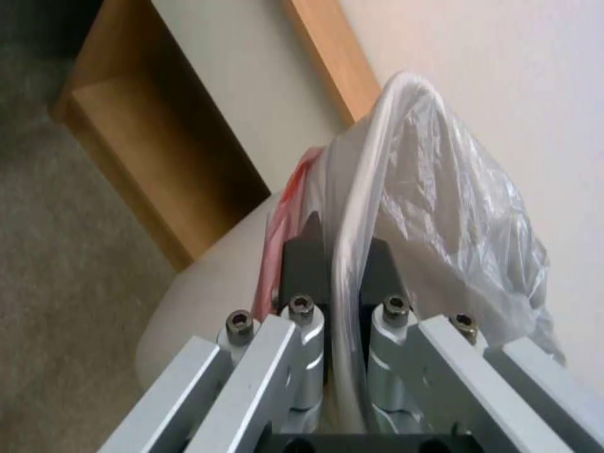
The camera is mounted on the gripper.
(1) If I drew a straight line from the garbage bag @ (453, 214) to the point at (76, 150), how long would it be?
1: 1.656 metres 2: 2.665 metres 3: 1.029 metres 4: 0.639 metres
Solution: 4
(2) Need the closer of the point at (352, 272) and the point at (90, 280) to the camera.
1: the point at (352, 272) 2: the point at (90, 280)
Solution: 1
(3) Is the garbage bag @ (453, 214) nearer to the camera than the point at (185, 106), or the other way round?
1: the garbage bag @ (453, 214) 2: the point at (185, 106)
Solution: 1
(4) dist the point at (185, 106) to the point at (570, 49)?
1: 1.760 metres 2: 0.815 metres
Solution: 2
(5) The point at (462, 242) or the point at (570, 49): which one is nearer the camera?
1: the point at (570, 49) 2: the point at (462, 242)
Solution: 2
